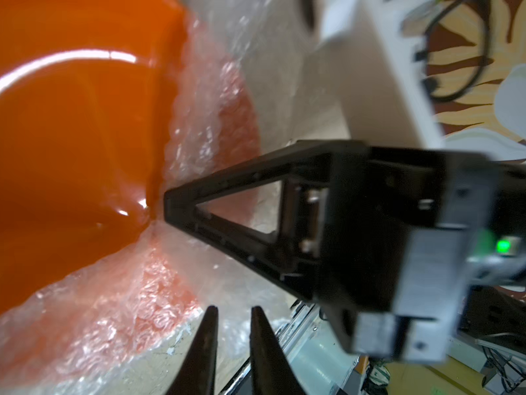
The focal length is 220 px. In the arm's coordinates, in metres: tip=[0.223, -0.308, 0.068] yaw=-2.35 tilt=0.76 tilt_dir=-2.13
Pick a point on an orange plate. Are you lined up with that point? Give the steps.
Orange plate: pixel (39, 154)
Spot straight below the gripper: (171, 261)
Offset right in the image ≈ -0.048 m
Offset up in the image ≈ 0.066 m
Image right, in the arm's axes = (cos(yaw), sin(yaw)) = (cos(-2.35), sin(-2.35)) = (-0.703, -0.711)
Image up, in the arm's axes = (-sin(yaw), cos(yaw)) = (0.711, -0.703)
Move = offset right × image right + offset up × image up = -0.048 × (-0.703, -0.711) + 0.066 × (0.711, -0.703) = (0.081, -0.012) m
New position = tip + move = (0.223, -0.308) + (0.081, -0.012) = (0.304, -0.320) m
Distance to move = √(0.081² + (-0.012)²) = 0.082 m
Lined up (within 0.02 m)? 0.082 ≥ 0.02, so no
